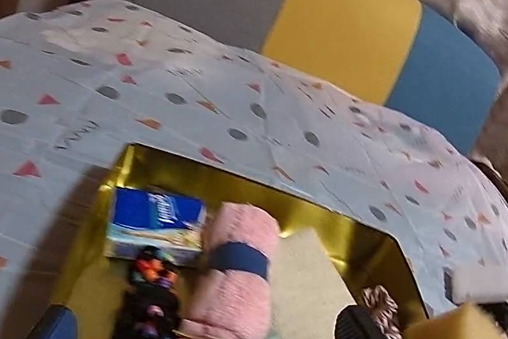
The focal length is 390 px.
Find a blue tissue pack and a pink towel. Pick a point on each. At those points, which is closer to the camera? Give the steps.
Blue tissue pack: at (167, 222), depth ≈ 28.6 cm
Pink towel: at (230, 306), depth ≈ 21.7 cm
Depths: 21.7 < 28.6
Answer: pink towel
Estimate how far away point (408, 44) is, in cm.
94.5
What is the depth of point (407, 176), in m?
0.697
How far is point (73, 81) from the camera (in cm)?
46.7
